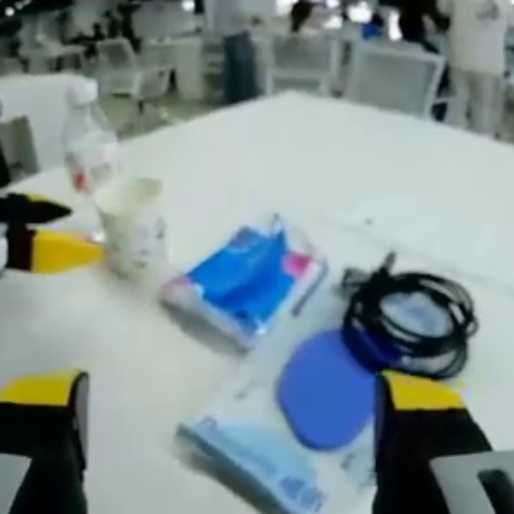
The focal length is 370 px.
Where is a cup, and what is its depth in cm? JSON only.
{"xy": [142, 225], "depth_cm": 30.8}
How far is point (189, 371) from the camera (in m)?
0.250
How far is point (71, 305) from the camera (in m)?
0.311
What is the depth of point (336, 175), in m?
0.531
